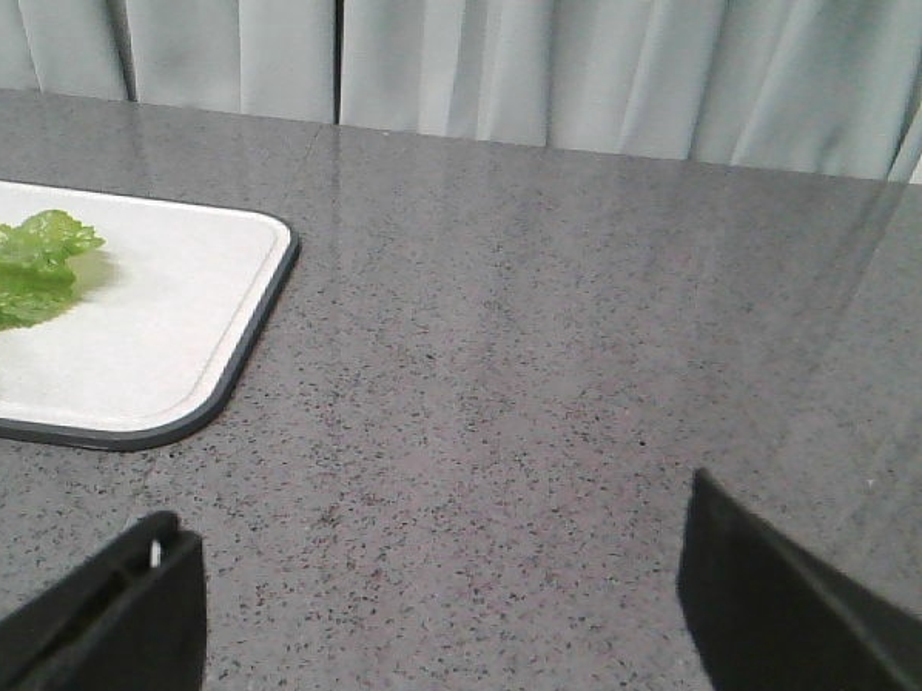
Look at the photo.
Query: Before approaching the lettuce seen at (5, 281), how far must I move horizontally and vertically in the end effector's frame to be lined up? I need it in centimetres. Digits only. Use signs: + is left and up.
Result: (+23.9, -4.2)
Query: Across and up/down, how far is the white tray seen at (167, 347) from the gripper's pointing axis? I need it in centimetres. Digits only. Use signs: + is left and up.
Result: (+14.4, -7.2)
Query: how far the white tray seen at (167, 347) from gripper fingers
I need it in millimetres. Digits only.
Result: 330
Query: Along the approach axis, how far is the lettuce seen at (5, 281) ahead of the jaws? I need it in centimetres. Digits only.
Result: 31.4
